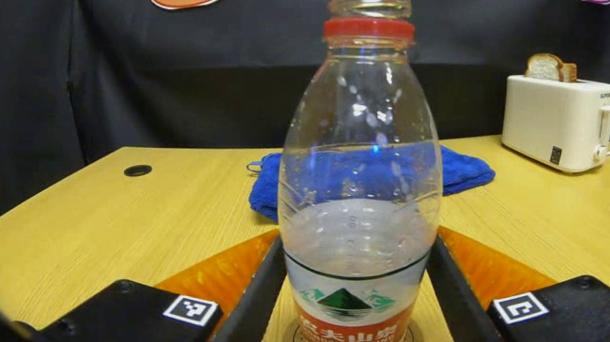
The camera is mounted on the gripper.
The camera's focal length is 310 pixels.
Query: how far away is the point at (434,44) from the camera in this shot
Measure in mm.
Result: 436 mm
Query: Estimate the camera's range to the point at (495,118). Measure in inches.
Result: 19.5 in
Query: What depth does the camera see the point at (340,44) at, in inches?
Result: 3.7 in
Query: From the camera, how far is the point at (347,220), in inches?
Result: 3.9 in
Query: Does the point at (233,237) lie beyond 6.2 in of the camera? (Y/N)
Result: Y
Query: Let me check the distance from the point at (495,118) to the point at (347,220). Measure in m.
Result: 0.548 m
